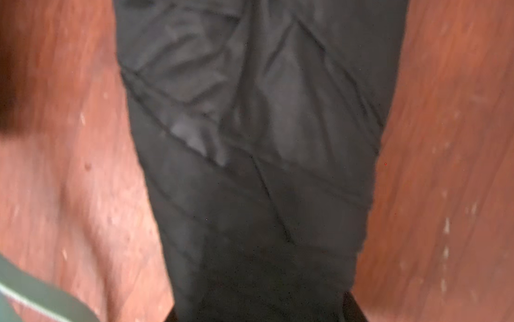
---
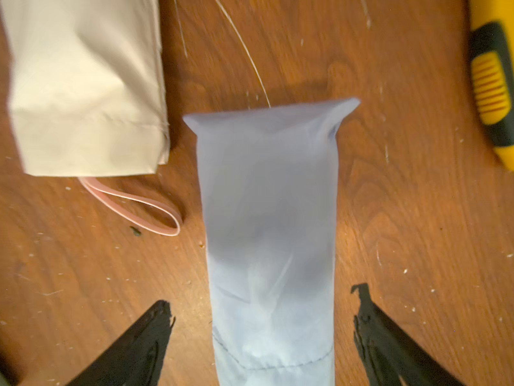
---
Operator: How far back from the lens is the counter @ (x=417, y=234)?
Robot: 5.5 inches or so.
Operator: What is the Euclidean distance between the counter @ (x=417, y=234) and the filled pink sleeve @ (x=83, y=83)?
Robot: I'd say 8.1 inches.
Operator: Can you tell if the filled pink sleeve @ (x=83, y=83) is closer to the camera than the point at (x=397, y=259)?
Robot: yes
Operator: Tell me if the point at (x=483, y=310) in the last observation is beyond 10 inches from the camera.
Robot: no
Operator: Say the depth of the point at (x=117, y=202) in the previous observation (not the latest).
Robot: It's roughly 4.3 inches from the lens.
